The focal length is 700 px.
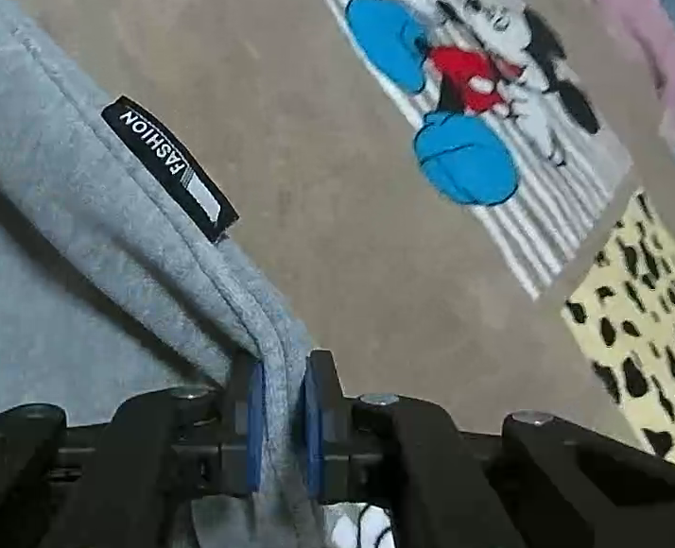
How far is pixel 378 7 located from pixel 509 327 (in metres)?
0.253

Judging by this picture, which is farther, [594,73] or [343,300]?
[594,73]

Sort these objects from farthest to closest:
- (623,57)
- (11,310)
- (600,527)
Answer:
(623,57) → (11,310) → (600,527)

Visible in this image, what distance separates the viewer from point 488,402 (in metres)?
0.377

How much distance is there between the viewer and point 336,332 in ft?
1.099

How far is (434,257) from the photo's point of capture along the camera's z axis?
40.3cm

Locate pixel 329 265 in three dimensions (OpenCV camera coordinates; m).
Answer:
(-0.004, -0.004, 0.351)

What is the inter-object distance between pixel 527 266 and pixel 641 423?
0.478 ft

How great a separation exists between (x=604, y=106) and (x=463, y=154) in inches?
12.56

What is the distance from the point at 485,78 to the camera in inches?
21.55

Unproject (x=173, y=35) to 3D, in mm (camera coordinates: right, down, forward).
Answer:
(-87, -126, 352)

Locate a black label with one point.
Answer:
[168, 168]

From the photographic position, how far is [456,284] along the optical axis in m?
0.405

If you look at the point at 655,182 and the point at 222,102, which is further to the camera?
the point at 655,182

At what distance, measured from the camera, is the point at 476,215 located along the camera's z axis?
448 millimetres

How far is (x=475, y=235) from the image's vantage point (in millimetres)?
438

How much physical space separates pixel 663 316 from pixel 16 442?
1.881 feet

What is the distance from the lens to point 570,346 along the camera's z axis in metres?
0.450
